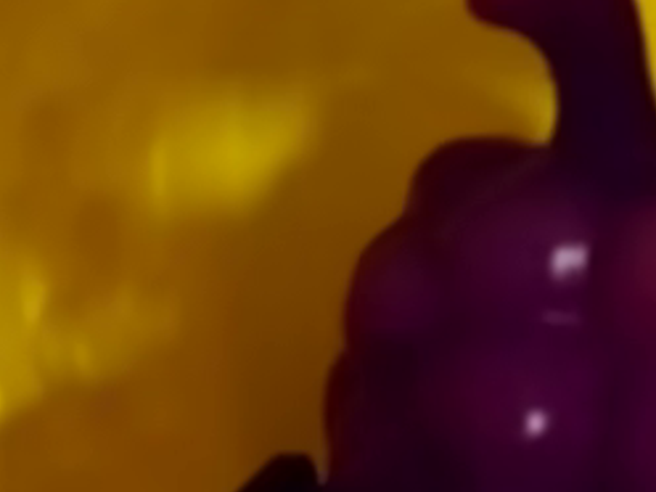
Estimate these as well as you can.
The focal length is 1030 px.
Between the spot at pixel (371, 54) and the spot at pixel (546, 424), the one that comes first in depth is the spot at pixel (546, 424).
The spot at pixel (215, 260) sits 19.3 cm from the camera.
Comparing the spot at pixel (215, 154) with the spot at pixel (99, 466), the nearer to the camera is the spot at pixel (99, 466).
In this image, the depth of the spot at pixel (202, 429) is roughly 19.0 cm.
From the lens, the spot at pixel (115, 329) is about 17.7 cm away.
